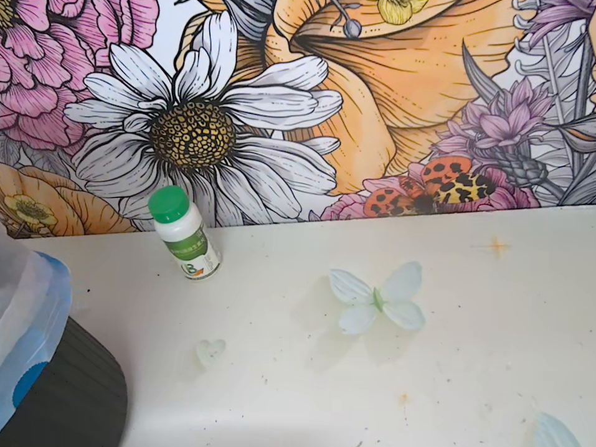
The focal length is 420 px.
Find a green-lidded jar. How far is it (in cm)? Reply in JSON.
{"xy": [173, 211], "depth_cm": 43.2}
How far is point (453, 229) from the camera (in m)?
0.493
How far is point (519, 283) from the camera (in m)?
0.439
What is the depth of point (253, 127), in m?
0.454
